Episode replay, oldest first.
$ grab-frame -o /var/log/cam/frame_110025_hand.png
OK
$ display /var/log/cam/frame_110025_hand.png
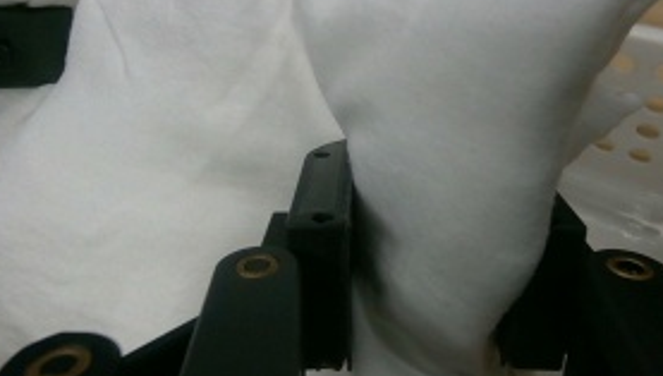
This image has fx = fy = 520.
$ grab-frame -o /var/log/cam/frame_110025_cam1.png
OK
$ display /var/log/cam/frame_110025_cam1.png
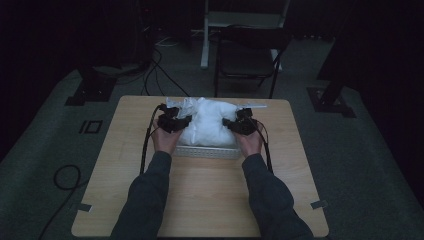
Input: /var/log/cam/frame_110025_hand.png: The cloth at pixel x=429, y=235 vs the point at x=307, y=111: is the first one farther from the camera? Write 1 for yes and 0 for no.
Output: 0
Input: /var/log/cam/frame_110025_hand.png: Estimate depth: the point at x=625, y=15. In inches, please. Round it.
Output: It's roughly 2 inches from the lens.
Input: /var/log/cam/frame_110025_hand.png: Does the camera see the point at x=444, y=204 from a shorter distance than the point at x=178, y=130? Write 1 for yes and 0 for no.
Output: 1
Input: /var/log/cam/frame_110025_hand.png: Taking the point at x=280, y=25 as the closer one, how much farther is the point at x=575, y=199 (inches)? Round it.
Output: My estimate is 4 inches.
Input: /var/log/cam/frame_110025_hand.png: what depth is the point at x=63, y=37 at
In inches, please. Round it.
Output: Close to 6 inches.
